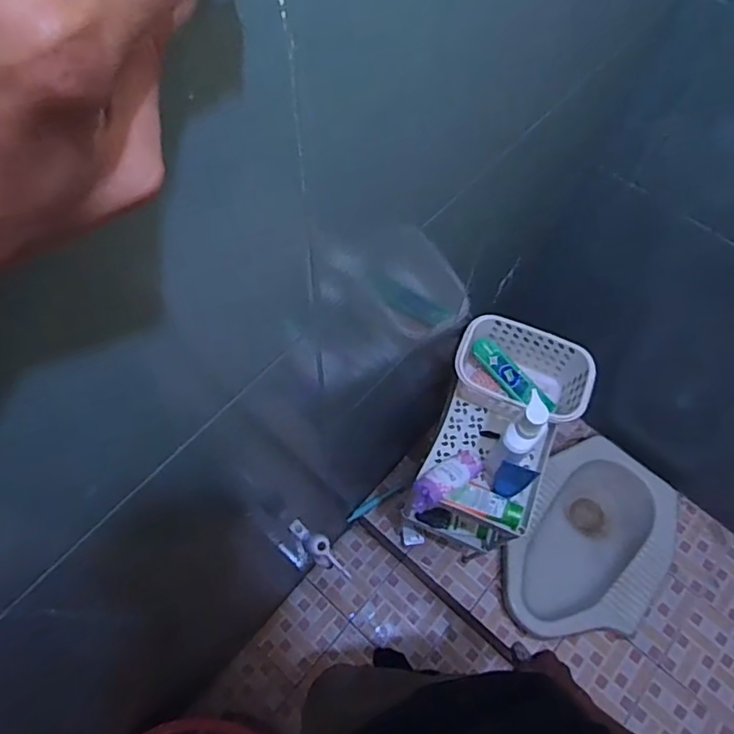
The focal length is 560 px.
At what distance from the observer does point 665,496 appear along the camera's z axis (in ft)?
4.92

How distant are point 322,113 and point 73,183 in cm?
94.6

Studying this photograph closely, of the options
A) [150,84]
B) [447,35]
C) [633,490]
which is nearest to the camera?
[150,84]

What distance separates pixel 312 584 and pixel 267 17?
53.40 inches

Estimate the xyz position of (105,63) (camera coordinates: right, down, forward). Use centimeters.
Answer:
(-5.6, -6.6, 12.2)

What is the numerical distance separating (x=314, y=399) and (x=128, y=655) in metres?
0.74

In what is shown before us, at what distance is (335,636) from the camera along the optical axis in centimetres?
153.3

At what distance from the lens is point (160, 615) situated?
54.16 inches

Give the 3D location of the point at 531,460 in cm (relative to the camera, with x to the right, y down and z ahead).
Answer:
(30.2, 17.2, 103.7)

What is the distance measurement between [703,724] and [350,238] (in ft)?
4.52

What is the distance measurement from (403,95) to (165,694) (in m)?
1.41

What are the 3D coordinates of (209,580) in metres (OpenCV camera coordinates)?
(-0.418, 0.568, 1.504)

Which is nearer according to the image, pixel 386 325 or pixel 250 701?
pixel 386 325

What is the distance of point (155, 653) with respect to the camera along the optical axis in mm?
1347

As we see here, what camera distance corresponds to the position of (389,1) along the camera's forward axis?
3.027 ft

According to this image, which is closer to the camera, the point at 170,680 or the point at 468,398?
the point at 468,398

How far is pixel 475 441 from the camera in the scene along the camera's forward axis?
106.3 cm

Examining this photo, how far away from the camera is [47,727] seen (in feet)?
3.58

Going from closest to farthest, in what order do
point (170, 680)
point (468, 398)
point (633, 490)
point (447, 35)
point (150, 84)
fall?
point (150, 84), point (447, 35), point (468, 398), point (170, 680), point (633, 490)

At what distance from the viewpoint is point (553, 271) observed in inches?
58.73

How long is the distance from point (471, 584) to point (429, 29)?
4.058ft

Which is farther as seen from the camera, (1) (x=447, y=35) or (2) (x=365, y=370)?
(2) (x=365, y=370)

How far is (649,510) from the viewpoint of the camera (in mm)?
1494
